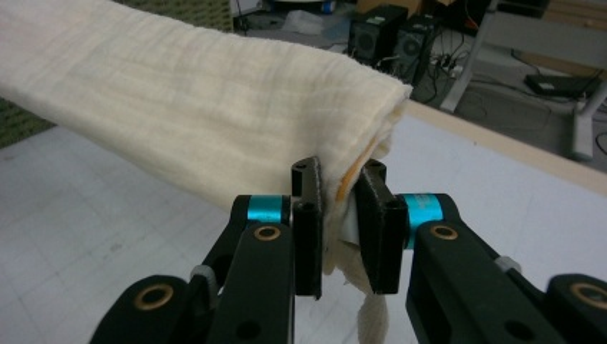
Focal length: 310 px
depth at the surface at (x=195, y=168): 132 mm
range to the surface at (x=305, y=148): 115 mm
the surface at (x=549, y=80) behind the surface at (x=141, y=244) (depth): 1556 mm
